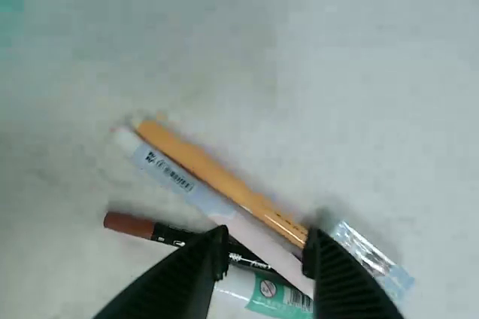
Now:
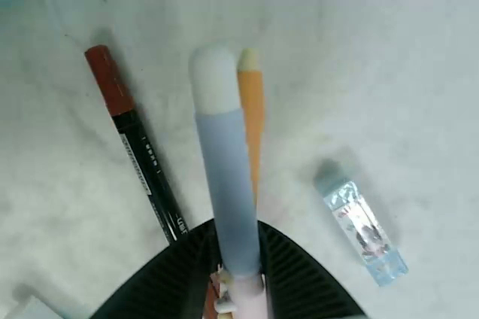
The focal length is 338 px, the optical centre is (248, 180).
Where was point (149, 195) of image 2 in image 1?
hidden
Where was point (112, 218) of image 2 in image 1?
hidden
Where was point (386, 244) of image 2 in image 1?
[389, 264]
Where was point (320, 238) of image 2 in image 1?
hidden
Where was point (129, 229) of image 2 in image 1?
hidden
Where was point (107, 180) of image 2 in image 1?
hidden
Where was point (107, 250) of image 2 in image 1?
out of view
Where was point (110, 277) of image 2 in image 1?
out of view
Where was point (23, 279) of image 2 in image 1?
out of view
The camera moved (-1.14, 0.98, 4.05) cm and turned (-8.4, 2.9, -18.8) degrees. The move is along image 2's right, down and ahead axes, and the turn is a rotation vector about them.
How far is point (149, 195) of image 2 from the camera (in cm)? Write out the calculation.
Match in image 1: hidden, so can't triangulate
Depth by eye ≈ 15.3 cm
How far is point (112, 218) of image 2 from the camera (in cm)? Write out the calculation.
Match in image 1: hidden, so can't triangulate
Depth by eye ≈ 16.1 cm
